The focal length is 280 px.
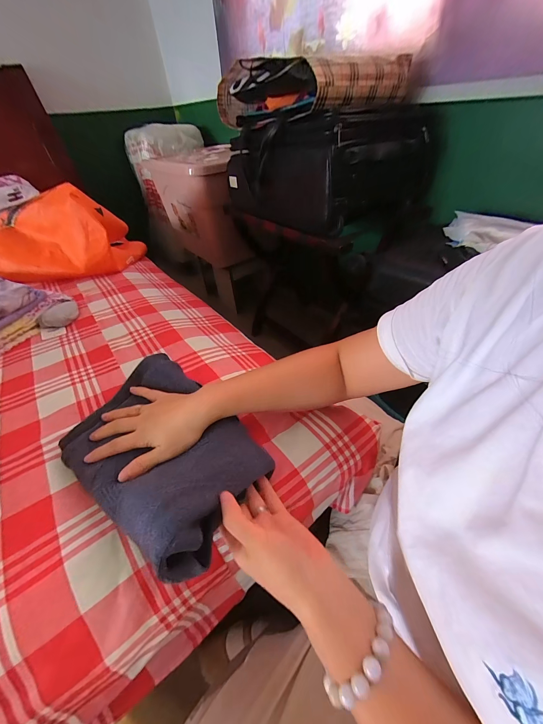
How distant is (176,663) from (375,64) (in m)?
1.120

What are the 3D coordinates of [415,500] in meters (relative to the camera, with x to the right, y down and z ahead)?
(0.134, 0.129, 0.258)

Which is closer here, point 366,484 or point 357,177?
point 366,484

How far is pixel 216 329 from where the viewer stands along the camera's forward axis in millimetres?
673

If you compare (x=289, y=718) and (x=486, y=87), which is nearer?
(x=289, y=718)

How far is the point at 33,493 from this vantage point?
1.171ft

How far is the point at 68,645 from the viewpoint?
279 millimetres

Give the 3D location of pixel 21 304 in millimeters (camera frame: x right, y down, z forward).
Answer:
(-561, -128, 621)

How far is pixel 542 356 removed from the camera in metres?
0.186

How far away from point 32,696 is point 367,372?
0.484 m

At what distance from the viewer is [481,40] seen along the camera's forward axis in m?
0.600

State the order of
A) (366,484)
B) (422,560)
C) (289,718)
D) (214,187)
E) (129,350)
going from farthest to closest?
(214,187) → (129,350) → (366,484) → (289,718) → (422,560)

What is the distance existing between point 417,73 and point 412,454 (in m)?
0.888

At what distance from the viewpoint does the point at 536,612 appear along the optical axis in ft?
0.500

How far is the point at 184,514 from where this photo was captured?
25.7cm

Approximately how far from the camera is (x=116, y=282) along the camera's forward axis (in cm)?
81.8

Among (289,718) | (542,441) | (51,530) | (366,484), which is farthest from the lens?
(366,484)

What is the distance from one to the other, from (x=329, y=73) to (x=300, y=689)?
0.947 metres

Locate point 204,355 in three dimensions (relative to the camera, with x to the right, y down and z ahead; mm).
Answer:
(-133, -13, 551)

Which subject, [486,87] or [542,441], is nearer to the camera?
[542,441]

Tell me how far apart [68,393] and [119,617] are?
1.157ft

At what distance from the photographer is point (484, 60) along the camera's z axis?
60.3cm

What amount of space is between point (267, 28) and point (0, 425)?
145.2 centimetres
